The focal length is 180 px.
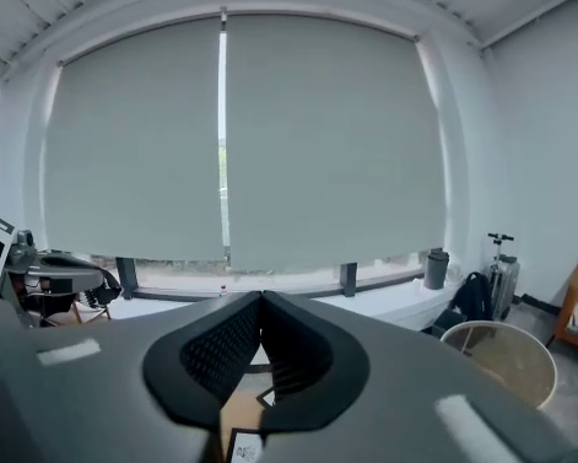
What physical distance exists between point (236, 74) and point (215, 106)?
0.876ft

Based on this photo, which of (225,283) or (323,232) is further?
(225,283)

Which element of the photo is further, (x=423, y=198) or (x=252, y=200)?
(x=423, y=198)

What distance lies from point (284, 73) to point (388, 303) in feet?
5.628

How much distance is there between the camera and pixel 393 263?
5.398ft

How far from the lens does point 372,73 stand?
3.433ft

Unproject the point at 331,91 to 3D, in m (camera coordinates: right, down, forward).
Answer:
(0.314, -0.920, 1.029)

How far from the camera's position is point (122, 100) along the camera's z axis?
78.1 centimetres

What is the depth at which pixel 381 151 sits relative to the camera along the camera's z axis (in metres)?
1.160

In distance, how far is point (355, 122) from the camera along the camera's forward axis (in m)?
1.093

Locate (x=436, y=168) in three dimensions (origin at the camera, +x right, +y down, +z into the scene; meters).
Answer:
(1.214, -0.464, 1.270)

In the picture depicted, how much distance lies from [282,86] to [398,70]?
1015mm

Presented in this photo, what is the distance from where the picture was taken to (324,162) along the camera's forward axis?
1.108m

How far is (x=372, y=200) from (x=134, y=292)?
1888 millimetres

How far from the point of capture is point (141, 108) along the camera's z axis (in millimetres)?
831

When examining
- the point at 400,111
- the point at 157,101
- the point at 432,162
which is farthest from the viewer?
the point at 432,162

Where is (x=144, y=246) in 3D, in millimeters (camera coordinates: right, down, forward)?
(-943, 124, 1012)

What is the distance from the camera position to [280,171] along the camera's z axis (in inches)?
42.27

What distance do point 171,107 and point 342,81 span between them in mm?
1181

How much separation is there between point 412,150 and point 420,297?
42.84 inches

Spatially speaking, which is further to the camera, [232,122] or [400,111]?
[400,111]

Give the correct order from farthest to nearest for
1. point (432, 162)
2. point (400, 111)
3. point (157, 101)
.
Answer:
1. point (432, 162)
2. point (400, 111)
3. point (157, 101)

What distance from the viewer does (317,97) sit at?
1.022 metres
